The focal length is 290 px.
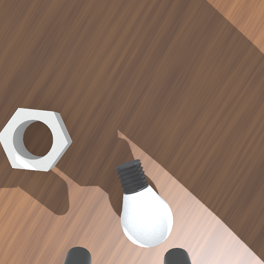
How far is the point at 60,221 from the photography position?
5.34 inches

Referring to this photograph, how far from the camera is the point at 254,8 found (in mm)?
140

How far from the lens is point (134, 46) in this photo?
0.449 feet

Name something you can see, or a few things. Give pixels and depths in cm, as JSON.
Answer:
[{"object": "nut", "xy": [17, 145], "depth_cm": 12.5}, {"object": "bulb", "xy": [142, 207], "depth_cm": 11.8}]

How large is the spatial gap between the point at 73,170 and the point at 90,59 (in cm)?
5.3

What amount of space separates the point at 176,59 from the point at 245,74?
0.113 feet

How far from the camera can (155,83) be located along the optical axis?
0.138 metres

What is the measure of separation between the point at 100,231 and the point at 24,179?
4.4cm

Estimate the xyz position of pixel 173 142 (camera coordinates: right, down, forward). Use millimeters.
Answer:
(20, 5, 139)

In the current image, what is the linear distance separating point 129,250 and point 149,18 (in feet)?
0.364

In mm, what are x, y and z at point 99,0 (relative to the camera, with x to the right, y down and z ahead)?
(-15, -62, 136)

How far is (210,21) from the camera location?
139mm

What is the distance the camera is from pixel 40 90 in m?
0.134

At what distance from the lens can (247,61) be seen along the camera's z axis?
0.140 meters

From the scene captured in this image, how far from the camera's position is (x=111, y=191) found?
0.450ft
